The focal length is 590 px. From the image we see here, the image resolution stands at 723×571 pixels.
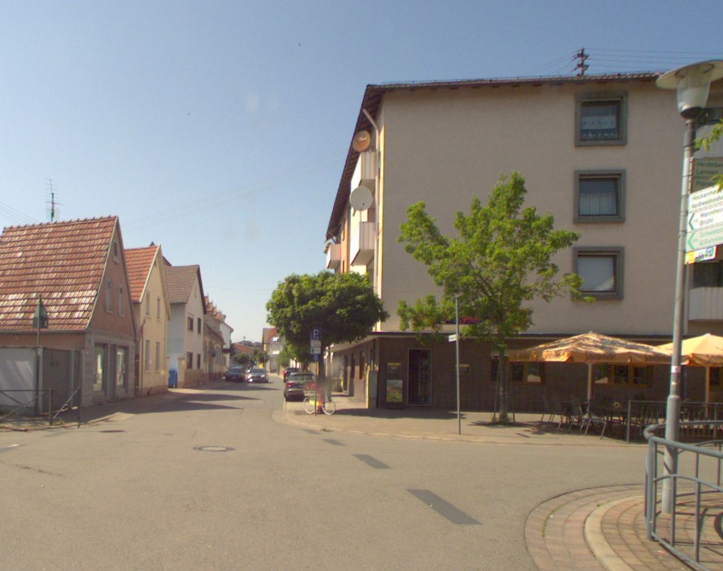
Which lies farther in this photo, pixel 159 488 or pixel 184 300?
pixel 184 300

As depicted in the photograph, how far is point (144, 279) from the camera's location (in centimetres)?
2772

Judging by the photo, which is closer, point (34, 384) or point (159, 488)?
point (159, 488)

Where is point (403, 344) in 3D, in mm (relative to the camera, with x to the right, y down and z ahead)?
(1403, 2291, 23627)

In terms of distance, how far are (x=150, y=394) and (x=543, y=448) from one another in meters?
20.5

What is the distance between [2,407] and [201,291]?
31209mm

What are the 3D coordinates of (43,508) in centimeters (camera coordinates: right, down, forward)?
(-327, 226, 533)

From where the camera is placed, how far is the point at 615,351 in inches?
660

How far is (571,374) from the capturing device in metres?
24.2

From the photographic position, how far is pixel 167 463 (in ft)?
26.6

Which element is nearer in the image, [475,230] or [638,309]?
[475,230]

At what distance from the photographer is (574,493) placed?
8143 millimetres

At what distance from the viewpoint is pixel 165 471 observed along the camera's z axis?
748 centimetres

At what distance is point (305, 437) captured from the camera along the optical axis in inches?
526

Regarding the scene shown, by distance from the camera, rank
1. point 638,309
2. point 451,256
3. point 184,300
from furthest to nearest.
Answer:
point 184,300
point 638,309
point 451,256

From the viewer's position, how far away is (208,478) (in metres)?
7.20

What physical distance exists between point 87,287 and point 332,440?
1272 centimetres

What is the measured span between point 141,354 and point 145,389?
6.19 feet

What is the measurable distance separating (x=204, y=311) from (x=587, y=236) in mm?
31129

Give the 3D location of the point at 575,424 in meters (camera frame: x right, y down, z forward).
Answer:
(5.98, 4.11, 18.99)

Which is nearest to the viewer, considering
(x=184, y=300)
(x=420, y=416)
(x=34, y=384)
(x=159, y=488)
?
(x=159, y=488)

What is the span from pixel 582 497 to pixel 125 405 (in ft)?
57.2

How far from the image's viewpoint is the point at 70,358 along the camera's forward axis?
58.3 feet
